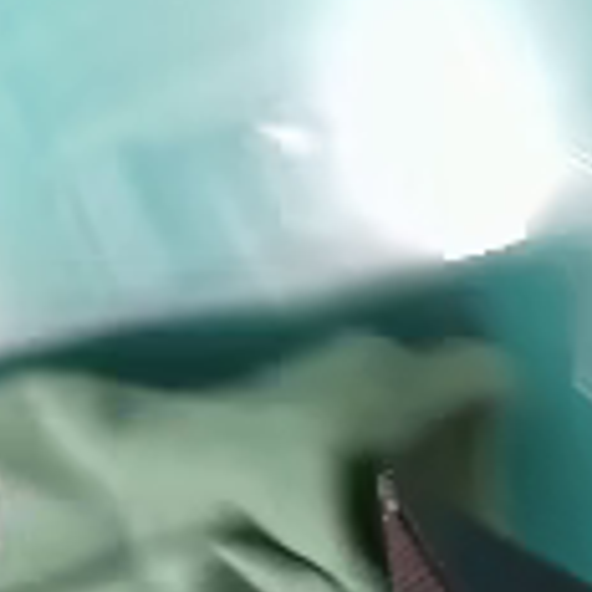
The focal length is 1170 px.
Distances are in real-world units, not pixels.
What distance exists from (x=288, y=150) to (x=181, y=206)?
32 mm

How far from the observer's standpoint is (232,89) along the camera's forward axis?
0.25 m

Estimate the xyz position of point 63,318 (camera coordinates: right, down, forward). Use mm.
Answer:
(-60, 6, 298)

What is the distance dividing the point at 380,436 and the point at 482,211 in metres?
0.06

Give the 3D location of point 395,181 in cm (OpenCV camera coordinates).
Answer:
(2.0, -2.3, 24.4)

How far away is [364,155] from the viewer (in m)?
0.24

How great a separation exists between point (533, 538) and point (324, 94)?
10.5cm

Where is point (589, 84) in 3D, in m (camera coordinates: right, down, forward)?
(0.052, -0.038, 0.221)

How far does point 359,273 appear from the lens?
255 mm

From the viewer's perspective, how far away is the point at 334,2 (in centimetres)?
23.5

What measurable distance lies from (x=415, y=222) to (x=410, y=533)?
0.347 feet

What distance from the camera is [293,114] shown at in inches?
9.78

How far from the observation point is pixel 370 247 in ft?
0.83

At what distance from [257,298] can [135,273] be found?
3.4 cm

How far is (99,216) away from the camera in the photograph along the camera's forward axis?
281mm

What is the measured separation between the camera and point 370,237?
0.823 feet

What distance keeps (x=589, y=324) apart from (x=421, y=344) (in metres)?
0.04

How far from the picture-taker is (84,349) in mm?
297
